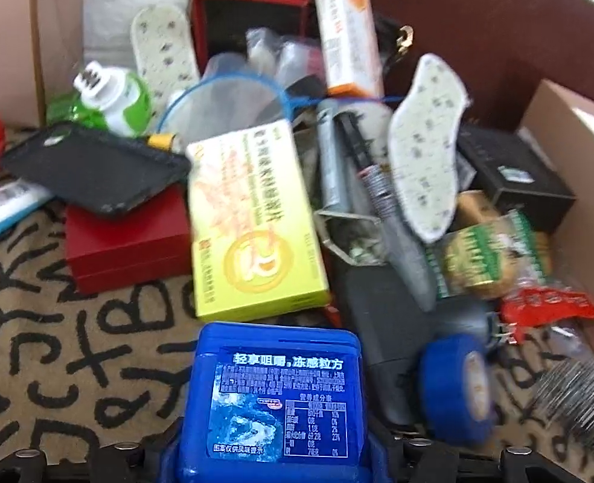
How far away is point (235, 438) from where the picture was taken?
4.32 inches

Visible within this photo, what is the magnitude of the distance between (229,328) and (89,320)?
13.0cm

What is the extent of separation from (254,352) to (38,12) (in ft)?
1.101

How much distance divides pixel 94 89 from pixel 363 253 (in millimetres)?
214

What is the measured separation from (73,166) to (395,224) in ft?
0.676

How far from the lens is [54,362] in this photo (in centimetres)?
20.0

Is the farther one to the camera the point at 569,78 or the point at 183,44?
the point at 569,78

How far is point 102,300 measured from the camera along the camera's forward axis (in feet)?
0.783

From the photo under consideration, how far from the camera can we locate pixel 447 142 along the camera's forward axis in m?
0.356

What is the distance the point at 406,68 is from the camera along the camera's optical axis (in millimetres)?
444

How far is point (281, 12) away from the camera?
0.359 metres

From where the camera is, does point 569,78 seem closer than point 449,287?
No

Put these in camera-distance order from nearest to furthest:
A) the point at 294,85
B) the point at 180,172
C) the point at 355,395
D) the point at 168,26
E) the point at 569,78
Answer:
the point at 355,395, the point at 180,172, the point at 294,85, the point at 168,26, the point at 569,78

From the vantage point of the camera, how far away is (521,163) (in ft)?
1.179

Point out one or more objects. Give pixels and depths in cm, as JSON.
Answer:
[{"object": "blue square gum container", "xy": [275, 422], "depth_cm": 11.4}]

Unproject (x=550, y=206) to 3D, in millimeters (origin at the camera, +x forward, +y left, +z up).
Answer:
(347, -219, 38)

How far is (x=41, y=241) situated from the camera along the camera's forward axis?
0.252m

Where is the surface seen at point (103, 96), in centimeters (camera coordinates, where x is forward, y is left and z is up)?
(29.0, 13.4, 10.8)
